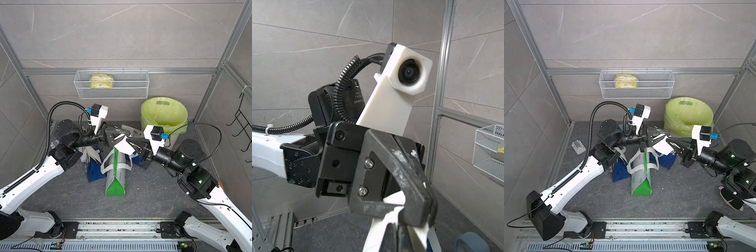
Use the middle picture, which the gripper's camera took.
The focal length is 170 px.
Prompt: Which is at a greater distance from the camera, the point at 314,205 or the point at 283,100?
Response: point at 314,205

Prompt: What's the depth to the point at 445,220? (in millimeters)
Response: 691

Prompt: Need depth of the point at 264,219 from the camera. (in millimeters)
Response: 733

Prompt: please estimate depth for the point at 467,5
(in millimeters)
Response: 705

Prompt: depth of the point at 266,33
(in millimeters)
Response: 605

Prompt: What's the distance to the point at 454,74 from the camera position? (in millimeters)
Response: 782

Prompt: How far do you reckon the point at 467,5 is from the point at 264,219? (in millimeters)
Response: 1196

